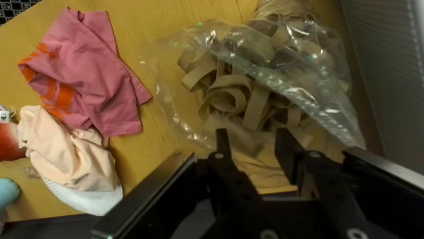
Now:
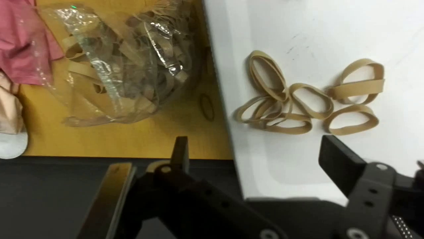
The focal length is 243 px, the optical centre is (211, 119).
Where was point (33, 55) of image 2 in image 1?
[122, 103]
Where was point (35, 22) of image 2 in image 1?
[120, 67]
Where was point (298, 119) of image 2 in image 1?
out of view
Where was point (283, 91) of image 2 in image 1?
out of view
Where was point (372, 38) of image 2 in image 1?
out of view
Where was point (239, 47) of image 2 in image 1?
out of view
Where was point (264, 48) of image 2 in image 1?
out of view
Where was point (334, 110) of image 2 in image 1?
out of view
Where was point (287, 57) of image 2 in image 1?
out of view
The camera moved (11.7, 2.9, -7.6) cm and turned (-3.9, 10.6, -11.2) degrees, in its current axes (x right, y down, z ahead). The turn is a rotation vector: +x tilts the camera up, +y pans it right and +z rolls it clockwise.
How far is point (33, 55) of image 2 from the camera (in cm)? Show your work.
In image 1: (122, 103)
Lens distortion: small
Corrected for the turn = (122, 103) rotated by (3.9, -10.6, 11.2) degrees = (73, 61)
Parallax in x = 73 - 33 = 40 px
Pixels from centre = 73 - 211 = -138 px
Depth = (focal length * move right - pixels from centre * move ahead) / parallax = (243 * 11.7 - (-138) * (-7.6)) / 40 = (2843.1 - 1048.8) / 40 = 1794.3 / 40 = 44.9 cm
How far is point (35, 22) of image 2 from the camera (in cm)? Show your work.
In image 1: (120, 67)
Lens distortion: small
Corrected for the turn = (120, 67) rotated by (3.9, -10.6, 11.2) degrees = (77, 21)
Parallax in x = 77 - 35 = 42 px
Pixels from centre = 77 - 211 = -134 px
Depth = (focal length * move right - pixels from centre * move ahead) / parallax = (243 * 11.7 - (-134) * (-7.6)) / 42 = (2843.1 - 1018.4) / 42 = 1824.7 / 42 = 43.4 cm
